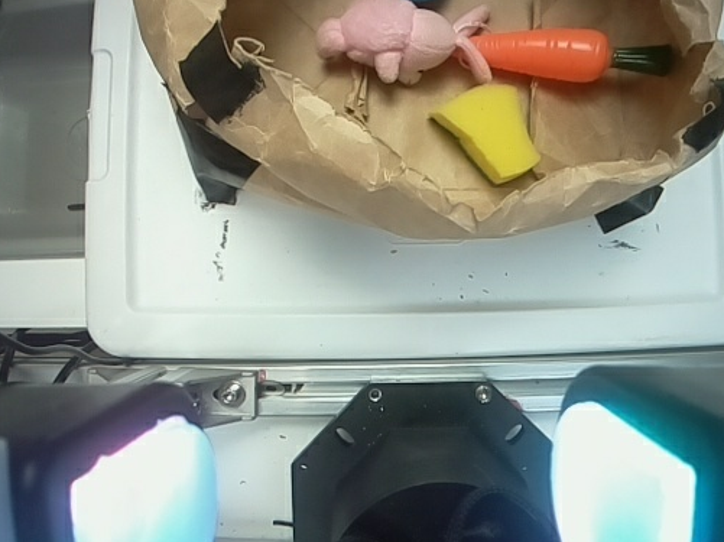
Operator: If the photo is rotated 90 degrees clockwise, which ends up farther left: the pink bunny or the green sponge?
1. the pink bunny
2. the green sponge
Robot: 2. the green sponge
Operator: If I poke the green sponge on its right side, will it slide toward the centre of the photo?
1. no
2. yes
Robot: 2. yes
Operator: Which side edge of the image, right or left, would the green sponge reach first if pushed sideways along the shortest route out?
1. right
2. left
Robot: 1. right
Operator: Were the photo printed and hung upside down on a wall, which of the pink bunny or the green sponge would be seen nearer the ceiling?
1. the pink bunny
2. the green sponge
Robot: 2. the green sponge
Operator: If the gripper is at the image centre, which way, right or left, must it move in the image to get away from the carrot?
1. left
2. right
Robot: 1. left
